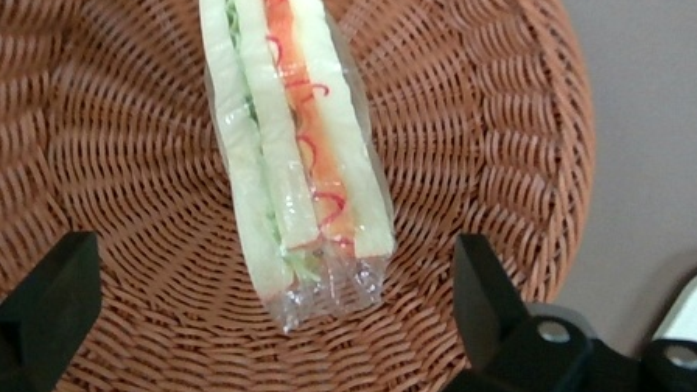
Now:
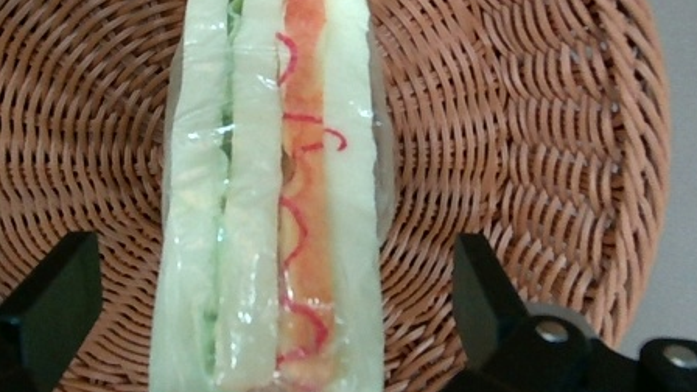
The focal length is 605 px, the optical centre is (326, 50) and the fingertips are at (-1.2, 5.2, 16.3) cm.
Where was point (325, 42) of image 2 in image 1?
[298, 31]
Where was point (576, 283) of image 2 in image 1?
[531, 238]
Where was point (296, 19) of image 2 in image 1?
[274, 22]
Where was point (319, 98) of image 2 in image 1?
[304, 67]
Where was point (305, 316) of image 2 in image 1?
[328, 197]
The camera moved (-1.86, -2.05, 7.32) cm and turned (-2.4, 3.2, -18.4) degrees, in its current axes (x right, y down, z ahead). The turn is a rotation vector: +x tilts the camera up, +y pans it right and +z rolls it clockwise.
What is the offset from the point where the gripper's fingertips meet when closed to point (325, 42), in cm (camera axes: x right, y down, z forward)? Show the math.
Match in image 1: (298, 31)
Lens distortion: small
Without the rotation = (298, 31) rotated by (2.4, -3.2, 18.4) degrees = (276, -7)
Shift in x = 276 - 325 = -49 px
Pixels from centre = 276 - 326 = -50 px
Depth = (focal length * move right - pixels from centre * move ahead) / shift = (605 * (-1.86) - (-50) * 7.32) / (-49) = (-1125.3 - (-366)) / (-49) = -759.3 / (-49) = 15.5 cm
Right of the camera = (x - centre x) * depth / focal length = (325 - 326) * 15.5 / 605 = 0.0 cm
Down from the camera = (y - centre y) * depth / focal length = (42 - 50) * 15.5 / 605 = -0.2 cm
From the fingertips = (right, down, depth) - fingertips = (0.0, -0.2, 15.5) - (-1.2, 5.2, 16.3) = (1.2, -5.4, -0.8) cm
Between the fingers? no
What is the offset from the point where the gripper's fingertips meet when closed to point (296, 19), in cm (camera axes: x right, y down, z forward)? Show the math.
Match in image 1: (274, 22)
Lens distortion: small
Without the rotation = (274, 22) rotated by (2.4, -3.2, 18.4) degrees = (256, -24)
Shift in y = -24 - 19 = -43 px
Pixels from centre = -24 - 50 = -74 px
Depth = (focal length * move down - pixels from centre * move ahead) / shift = (605 * (-2.05) - (-74) * 7.32) / (-43) = (-1240.25 - (-541.68)) / (-43) = -698.57 / (-43) = 16.2 cm
Right of the camera = (x - centre x) * depth / focal length = (296 - 326) * 16.2 / 605 = -0.8 cm
Down from the camera = (y - centre y) * depth / focal length = (19 - 50) * 16.2 / 605 = -0.8 cm
From the fingertips = (right, down, depth) - fingertips = (-0.8, -0.8, 16.2) - (-1.2, 5.2, 16.3) = (0.4, -6.0, -0.1) cm
Between the fingers? no
